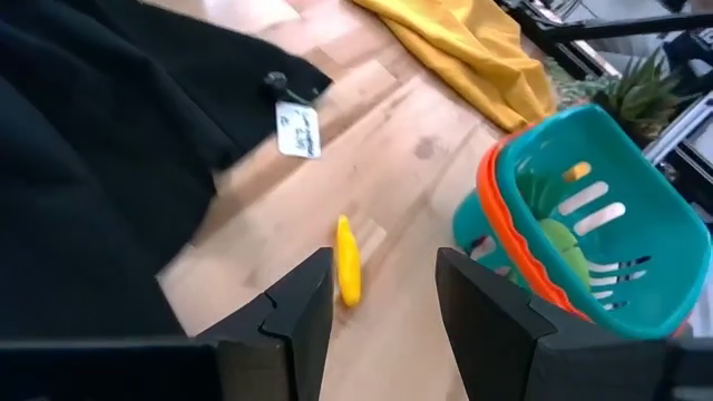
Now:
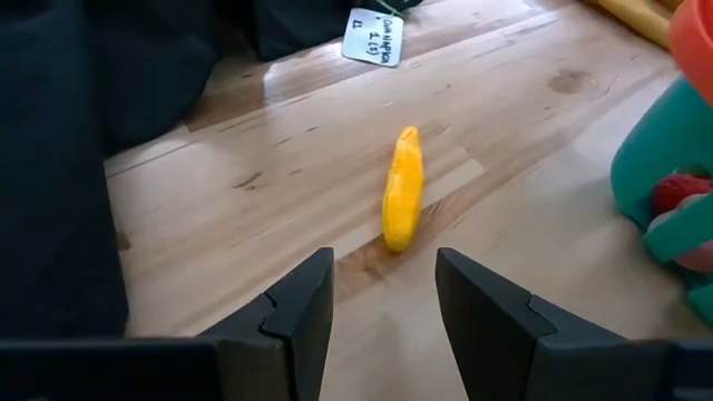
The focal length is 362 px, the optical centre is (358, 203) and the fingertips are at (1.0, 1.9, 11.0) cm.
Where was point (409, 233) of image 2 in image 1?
[358, 294]
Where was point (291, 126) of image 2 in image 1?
[263, 227]
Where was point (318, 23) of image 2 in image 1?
[255, 124]
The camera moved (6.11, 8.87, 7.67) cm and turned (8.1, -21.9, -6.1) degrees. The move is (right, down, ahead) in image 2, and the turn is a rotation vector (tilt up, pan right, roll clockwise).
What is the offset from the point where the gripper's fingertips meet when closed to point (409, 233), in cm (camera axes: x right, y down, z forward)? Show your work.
In image 1: (358, 294)
Lens distortion: small
Corrected for the turn = (358, 294) rotated by (-8.1, 21.9, 6.1) degrees = (493, 368)
Parallax in y = 368 − 233 = 135 px
Pixels from centre = 368 − 203 = 165 px
Depth = (focal length × move down − pixels from centre × move ahead) / parallax = (362 × 8.87 − 165 × 7.67) / 135 = (3210.94 − 1265.55) / 135 = 1945.39 / 135 = 14.4 cm
Right of the camera = (x − centre x) × depth / focal length = (409 − 358) × 14.4 / 362 = 2.0 cm
Down from the camera = (y − centre y) × depth / focal length = (233 − 203) × 14.4 / 362 = 1.2 cm
Offset = (right, down, depth) − fingertips = (2.0, 1.2, 14.4) − (1.0, 1.9, 11.0) = (1.0, -0.7, 3.4) cm
Between the fingers? no
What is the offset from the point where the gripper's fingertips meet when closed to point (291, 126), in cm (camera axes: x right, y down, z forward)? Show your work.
In image 1: (263, 227)
Lens distortion: small
Corrected for the turn = (263, 227) rotated by (-8.1, 21.9, 6.1) degrees = (398, 276)
Parallax in y = 276 − 126 = 150 px
Pixels from centre = 276 − 203 = 73 px
Depth = (focal length × move down − pixels from centre × move ahead) / parallax = (362 × 8.87 − 73 × 7.67) / 150 = (3210.94 − 559.91) / 150 = 2651.03 / 150 = 17.7 cm
Right of the camera = (x − centre x) × depth / focal length = (291 − 358) × 17.7 / 362 = -3.3 cm
Down from the camera = (y − centre y) × depth / focal length = (126 − 203) × 17.7 / 362 = -3.8 cm
Offset = (right, down, depth) − fingertips = (-3.3, -3.8, 17.7) − (1.0, 1.9, 11.0) = (-4.3, -5.7, 6.7) cm
Between the fingers? no
